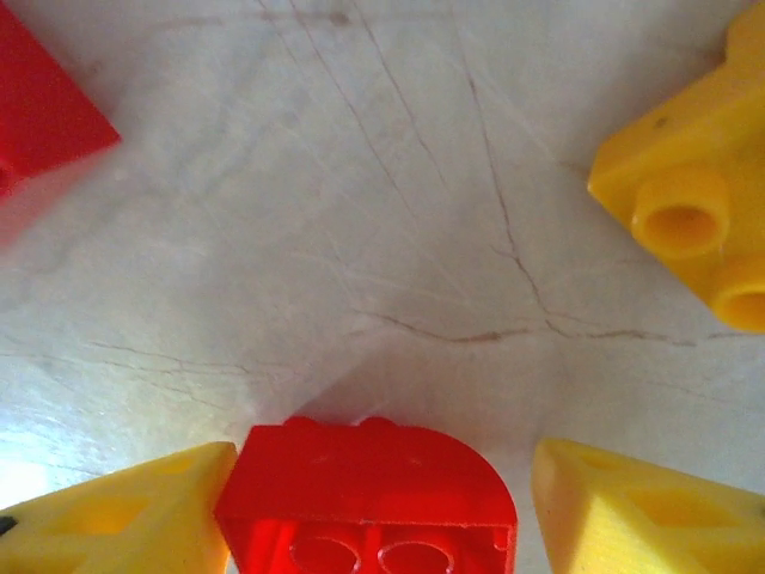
In a left-to-right scan of the image, is the yellow lego at 678,176 met after or before the midpoint? -> after
Seen by the camera, which item is not farther left, the yellow lego at 678,176 or the red lego at 375,496? -> the yellow lego
